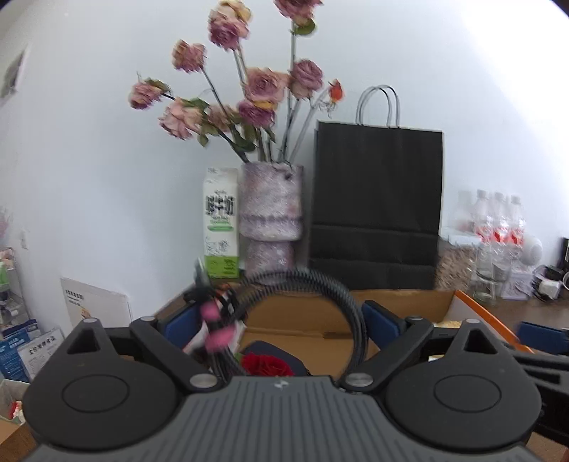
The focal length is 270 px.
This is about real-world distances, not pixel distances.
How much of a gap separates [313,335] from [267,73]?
38.9 centimetres

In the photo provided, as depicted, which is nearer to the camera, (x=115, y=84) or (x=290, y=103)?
(x=290, y=103)

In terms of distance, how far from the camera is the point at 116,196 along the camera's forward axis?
68.3 cm

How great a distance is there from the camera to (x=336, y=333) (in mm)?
338

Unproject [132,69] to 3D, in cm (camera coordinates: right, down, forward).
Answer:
(-45.9, -51.3, 59.5)

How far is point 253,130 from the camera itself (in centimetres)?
48.7

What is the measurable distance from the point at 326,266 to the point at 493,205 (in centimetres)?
43.8

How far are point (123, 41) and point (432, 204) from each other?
3.304 ft

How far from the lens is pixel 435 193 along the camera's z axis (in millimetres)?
427

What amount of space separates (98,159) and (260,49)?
591 millimetres

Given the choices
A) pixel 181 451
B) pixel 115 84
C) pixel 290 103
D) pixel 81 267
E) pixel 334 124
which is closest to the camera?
pixel 181 451

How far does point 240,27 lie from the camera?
12.23 inches

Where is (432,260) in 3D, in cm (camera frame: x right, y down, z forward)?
(28.9, 4.4, 45.3)

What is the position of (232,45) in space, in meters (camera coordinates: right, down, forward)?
(-0.080, -0.307, 0.338)

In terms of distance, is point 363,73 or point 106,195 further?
point 106,195

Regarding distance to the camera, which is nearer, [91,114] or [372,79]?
[372,79]

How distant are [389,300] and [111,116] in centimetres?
87.3

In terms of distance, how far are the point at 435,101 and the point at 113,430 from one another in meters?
0.70

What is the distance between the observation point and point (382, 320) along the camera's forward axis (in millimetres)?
113

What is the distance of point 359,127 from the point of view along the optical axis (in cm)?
45.6

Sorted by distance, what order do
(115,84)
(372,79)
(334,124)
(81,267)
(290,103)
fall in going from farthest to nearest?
1. (81,267)
2. (115,84)
3. (372,79)
4. (334,124)
5. (290,103)

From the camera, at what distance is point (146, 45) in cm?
57.2

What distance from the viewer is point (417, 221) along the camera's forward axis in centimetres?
44.8
